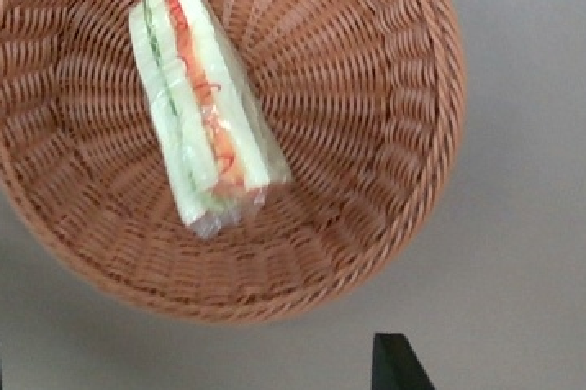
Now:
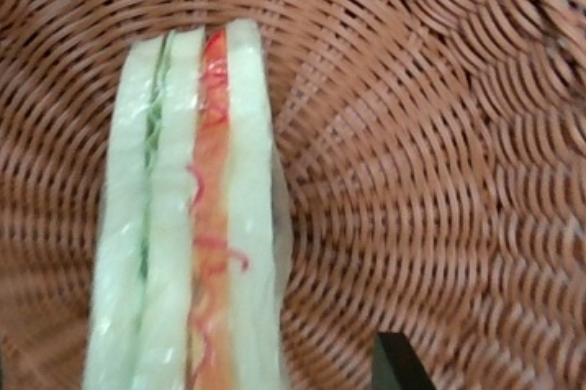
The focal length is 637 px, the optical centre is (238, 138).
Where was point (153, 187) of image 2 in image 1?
[164, 73]
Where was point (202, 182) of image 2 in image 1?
[185, 60]
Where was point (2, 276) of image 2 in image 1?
[119, 173]
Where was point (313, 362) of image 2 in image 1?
[310, 148]
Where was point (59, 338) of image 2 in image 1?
[165, 195]
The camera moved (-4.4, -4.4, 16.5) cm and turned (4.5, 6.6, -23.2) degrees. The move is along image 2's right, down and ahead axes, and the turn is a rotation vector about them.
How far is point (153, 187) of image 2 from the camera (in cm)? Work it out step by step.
In image 1: (164, 73)
Lens distortion: small
Corrected for the turn = (164, 73) rotated by (-4.5, -6.6, 23.2) degrees = (113, 82)
Disparity in y = 82 − 187 = -105 px
Pixels from centre = 82 − 138 = -56 px
Depth = (focal length × move down − pixels from centre × move ahead) / disparity = (637 × (-4.4) − (-56) × 16.5) / (-105) = (-2802.8 − (-924)) / (-105) = -1878.8 / (-105) = 17.9 cm
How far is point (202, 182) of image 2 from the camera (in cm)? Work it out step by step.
In image 1: (185, 60)
Lens distortion: small
Corrected for the turn = (185, 60) rotated by (-4.5, -6.6, 23.2) degrees = (138, 79)
Disparity in y = 79 − 182 = -103 px
Pixels from centre = 79 − 138 = -59 px
Depth = (focal length × move down − pixels from centre × move ahead) / disparity = (637 × (-4.4) − (-59) × 16.5) / (-103) = (-2802.8 − (-973.5)) / (-103) = -1829.3 / (-103) = 17.8 cm
